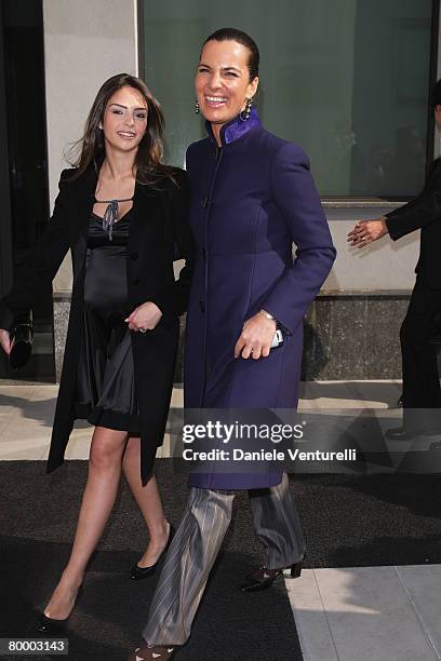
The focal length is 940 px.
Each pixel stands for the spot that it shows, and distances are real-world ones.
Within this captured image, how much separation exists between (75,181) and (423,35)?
526 centimetres

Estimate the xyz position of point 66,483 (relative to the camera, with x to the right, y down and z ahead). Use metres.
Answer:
(-0.87, 0.87, 5.31)

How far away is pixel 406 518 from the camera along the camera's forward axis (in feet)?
15.7

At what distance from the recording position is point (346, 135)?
8102 millimetres

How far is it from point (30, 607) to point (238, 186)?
189 cm

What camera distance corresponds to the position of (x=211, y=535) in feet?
10.5

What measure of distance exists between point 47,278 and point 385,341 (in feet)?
15.0

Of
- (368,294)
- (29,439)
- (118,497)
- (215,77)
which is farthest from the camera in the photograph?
(368,294)

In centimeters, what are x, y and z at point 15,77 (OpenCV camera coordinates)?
(-170, -211, 779)

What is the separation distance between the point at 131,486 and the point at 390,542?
135cm

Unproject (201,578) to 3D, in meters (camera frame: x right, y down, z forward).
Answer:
(-0.06, 0.85, 3.20)

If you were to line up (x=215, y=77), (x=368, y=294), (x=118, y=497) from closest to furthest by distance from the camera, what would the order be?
(x=215, y=77)
(x=118, y=497)
(x=368, y=294)

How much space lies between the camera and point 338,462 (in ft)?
18.9

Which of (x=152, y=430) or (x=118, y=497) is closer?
(x=152, y=430)

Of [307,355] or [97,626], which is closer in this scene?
[97,626]

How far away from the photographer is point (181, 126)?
7.99 metres

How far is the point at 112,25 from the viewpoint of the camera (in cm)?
750

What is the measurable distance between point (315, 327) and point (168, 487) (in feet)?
9.21

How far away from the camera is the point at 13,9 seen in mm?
7684

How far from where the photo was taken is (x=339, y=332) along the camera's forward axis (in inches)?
304

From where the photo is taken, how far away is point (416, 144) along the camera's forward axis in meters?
8.12

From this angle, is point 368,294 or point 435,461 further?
point 368,294

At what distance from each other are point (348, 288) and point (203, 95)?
4782 millimetres
